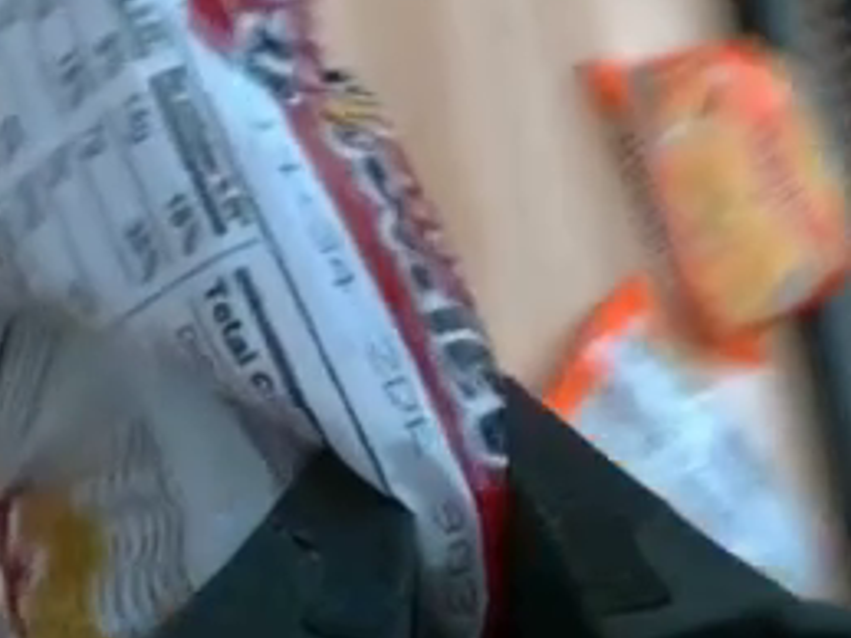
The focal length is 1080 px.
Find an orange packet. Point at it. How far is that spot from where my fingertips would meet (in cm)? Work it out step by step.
Where the fingertips would meet: at (414, 448), depth ≈ 10.9 cm
Orange packet: at (737, 179), depth ≈ 44.8 cm
Forward = object depth − fingertip depth = 44.8 − 10.9 = 33.9 cm
Right of the fingertips ≈ 16.8 cm
Down from the fingertips ≈ -5.5 cm
Total distance = √(forward² + right² + down²) = √(33.9² + 16.8² + (-5.5)²) = 38.2 cm
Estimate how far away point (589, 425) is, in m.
0.381
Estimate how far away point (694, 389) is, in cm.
41.5
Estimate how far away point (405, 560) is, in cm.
7.0
